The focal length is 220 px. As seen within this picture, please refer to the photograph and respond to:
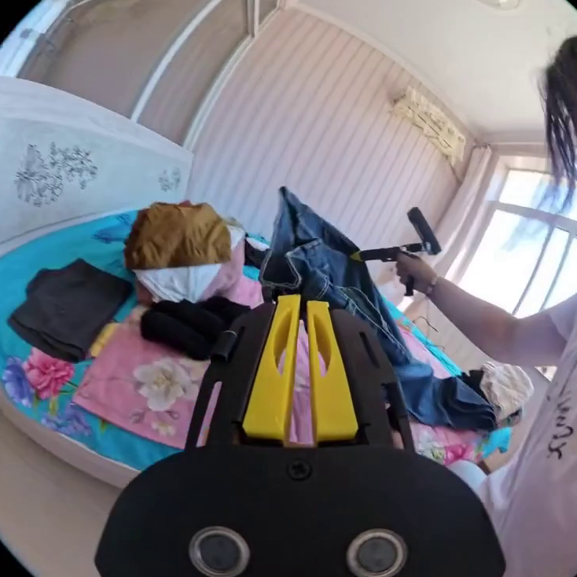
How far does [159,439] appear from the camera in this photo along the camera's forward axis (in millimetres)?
273

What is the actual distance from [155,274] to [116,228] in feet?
1.85

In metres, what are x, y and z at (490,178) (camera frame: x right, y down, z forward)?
(2.247, -1.294, 1.661)

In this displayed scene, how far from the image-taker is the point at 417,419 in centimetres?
57.1

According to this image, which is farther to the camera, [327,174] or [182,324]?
[327,174]

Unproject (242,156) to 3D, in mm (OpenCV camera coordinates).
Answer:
(-422, -1157, 1756)

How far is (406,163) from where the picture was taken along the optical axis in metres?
1.90

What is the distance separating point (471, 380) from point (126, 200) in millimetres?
1855

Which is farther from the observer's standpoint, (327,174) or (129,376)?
(327,174)

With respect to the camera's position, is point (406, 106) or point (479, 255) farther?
point (479, 255)

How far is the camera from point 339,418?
6.1 cm

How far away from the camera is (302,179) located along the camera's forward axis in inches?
75.31

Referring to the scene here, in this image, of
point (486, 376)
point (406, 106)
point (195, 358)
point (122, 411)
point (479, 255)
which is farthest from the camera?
point (479, 255)

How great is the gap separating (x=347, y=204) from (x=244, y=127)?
1.21 meters

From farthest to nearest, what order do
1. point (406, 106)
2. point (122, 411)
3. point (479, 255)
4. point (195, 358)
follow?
1. point (479, 255)
2. point (406, 106)
3. point (195, 358)
4. point (122, 411)

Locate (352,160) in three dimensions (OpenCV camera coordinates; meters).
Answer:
(0.589, -1.227, 1.869)

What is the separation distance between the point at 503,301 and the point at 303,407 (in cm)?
247.2

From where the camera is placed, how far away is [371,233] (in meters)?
2.20

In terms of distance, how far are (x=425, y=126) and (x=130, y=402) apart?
2.77m

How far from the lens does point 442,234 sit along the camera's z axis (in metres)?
2.12

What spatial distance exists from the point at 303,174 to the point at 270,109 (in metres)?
0.68

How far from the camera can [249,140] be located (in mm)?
1698

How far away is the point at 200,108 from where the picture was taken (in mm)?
1412
